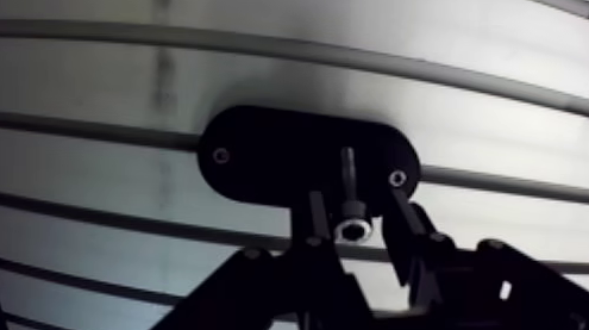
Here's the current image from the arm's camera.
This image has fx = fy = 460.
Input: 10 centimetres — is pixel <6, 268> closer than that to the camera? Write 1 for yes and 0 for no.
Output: 0
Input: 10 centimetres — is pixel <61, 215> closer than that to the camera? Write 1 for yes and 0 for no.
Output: 0
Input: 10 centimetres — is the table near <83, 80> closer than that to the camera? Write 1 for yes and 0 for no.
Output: 0
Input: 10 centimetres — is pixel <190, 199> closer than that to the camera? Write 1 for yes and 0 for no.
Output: 0
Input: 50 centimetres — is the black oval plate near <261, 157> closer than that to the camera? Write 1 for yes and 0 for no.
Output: 1
